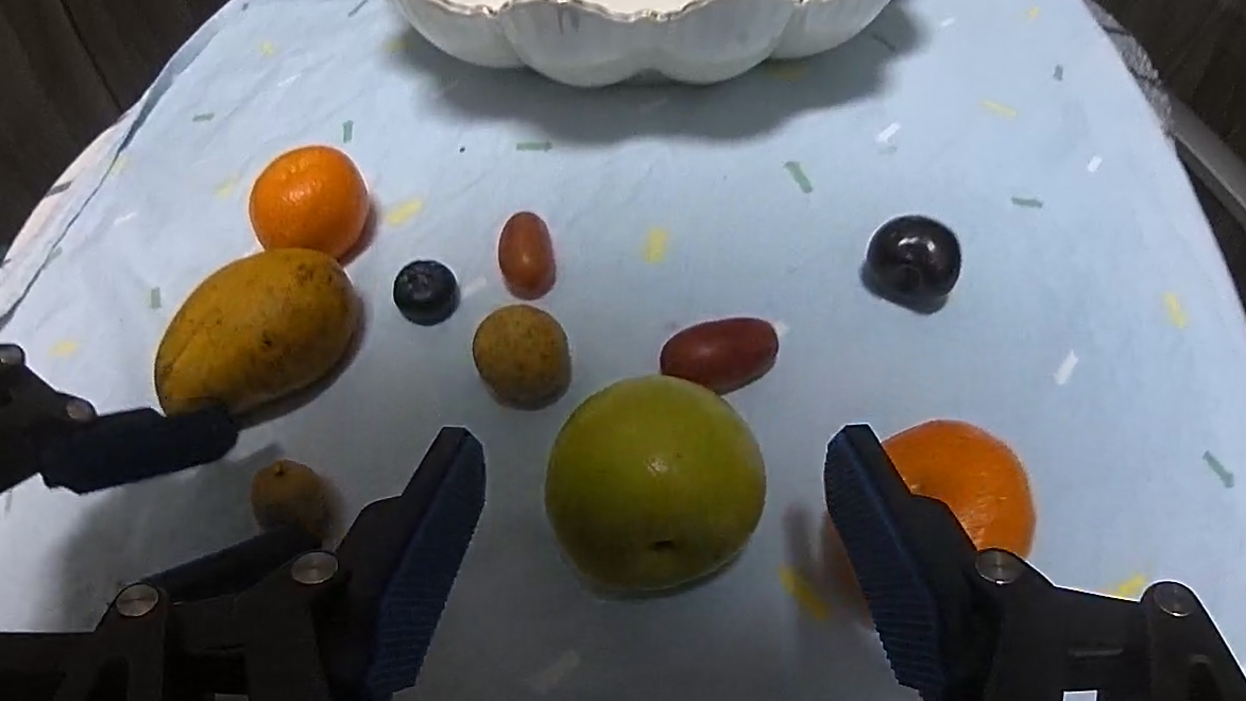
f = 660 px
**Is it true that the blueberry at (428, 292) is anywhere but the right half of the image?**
yes

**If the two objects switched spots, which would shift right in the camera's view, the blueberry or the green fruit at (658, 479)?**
the blueberry

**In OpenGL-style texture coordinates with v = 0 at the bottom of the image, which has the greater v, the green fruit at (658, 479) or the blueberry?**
the blueberry

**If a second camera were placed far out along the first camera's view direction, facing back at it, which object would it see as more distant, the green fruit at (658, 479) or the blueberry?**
the green fruit

